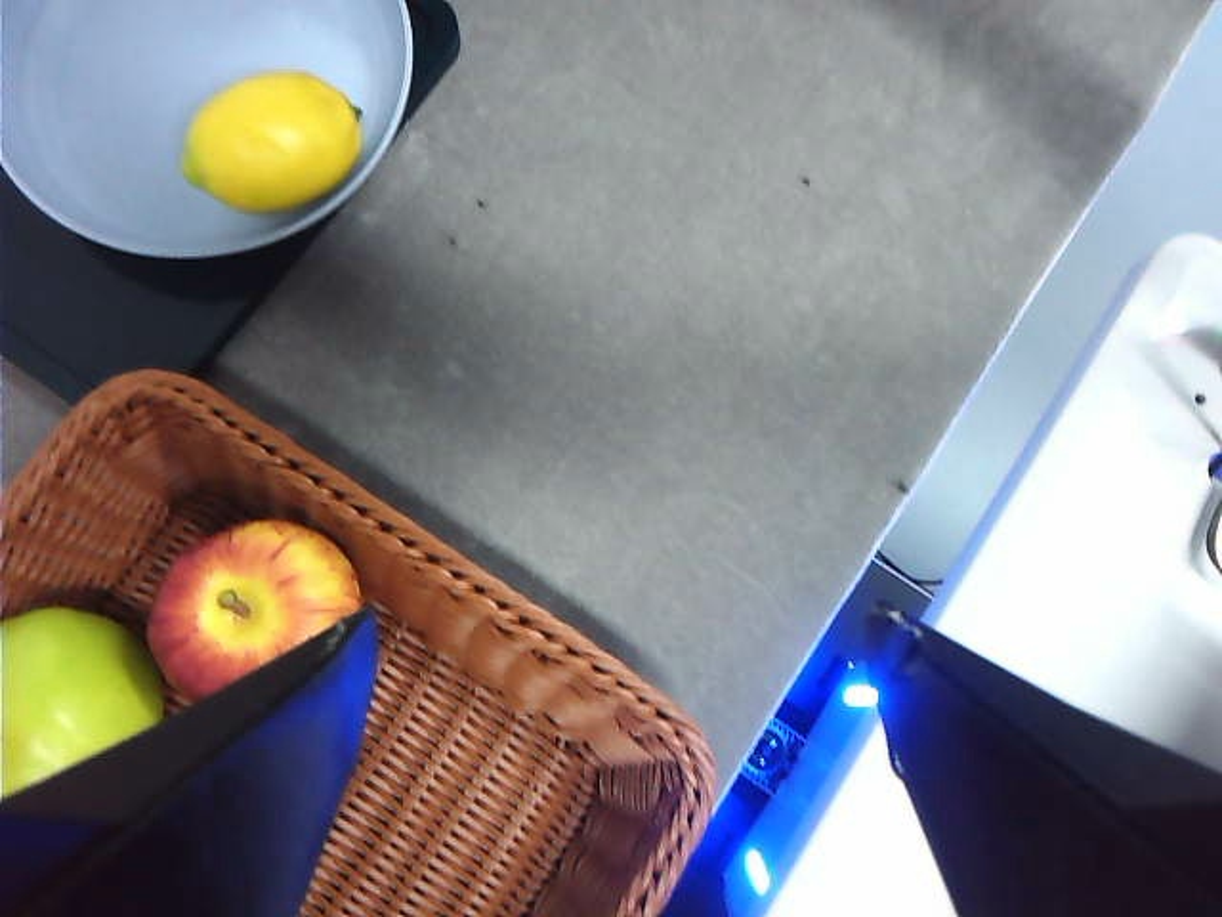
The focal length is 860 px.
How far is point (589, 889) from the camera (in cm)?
34.4
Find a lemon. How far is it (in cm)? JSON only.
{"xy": [273, 142], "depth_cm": 38.2}
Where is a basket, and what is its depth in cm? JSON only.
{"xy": [527, 782], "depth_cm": 8.1}
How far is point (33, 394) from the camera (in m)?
0.41
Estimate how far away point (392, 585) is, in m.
0.36
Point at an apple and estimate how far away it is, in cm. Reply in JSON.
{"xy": [264, 583], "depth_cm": 32.2}
